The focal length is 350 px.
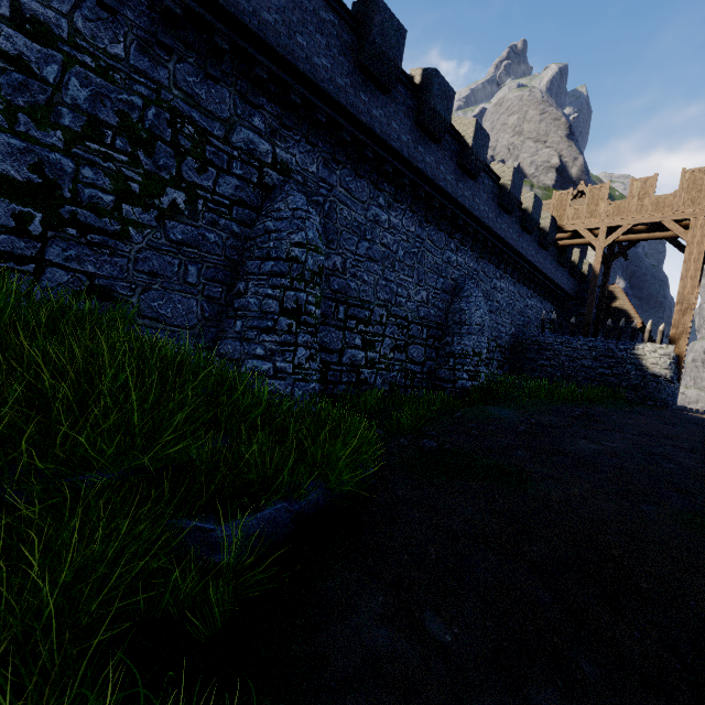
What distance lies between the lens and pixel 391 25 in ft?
33.8

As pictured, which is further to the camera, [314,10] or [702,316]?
[702,316]

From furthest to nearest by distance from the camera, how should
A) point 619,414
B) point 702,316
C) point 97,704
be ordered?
point 702,316
point 619,414
point 97,704

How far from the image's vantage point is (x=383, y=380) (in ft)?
45.3

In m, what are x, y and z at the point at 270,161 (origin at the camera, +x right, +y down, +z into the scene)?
(-2.17, -5.05, 9.32)

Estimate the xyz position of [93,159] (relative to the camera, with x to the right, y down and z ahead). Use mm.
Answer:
(-4999, -3726, 6793)

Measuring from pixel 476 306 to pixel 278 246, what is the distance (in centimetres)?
1060

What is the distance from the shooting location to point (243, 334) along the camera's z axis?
8555mm

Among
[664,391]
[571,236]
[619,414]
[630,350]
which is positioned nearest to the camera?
[619,414]

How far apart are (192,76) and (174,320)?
17.7 ft

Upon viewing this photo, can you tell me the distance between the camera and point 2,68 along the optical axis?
584 cm

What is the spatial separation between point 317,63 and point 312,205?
12.2 feet

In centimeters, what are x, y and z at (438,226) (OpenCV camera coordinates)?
(364, -531, 1485)

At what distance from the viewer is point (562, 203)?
862 inches

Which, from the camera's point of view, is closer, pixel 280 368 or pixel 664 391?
pixel 280 368

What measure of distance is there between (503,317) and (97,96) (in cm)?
1987

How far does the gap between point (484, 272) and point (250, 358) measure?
561 inches

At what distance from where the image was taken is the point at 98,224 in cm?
698

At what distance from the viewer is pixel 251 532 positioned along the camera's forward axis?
11.0 ft

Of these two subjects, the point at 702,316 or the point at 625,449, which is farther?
the point at 702,316

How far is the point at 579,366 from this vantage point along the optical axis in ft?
64.1

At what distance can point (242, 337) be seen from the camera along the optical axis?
8.56m

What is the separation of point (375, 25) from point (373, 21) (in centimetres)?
13
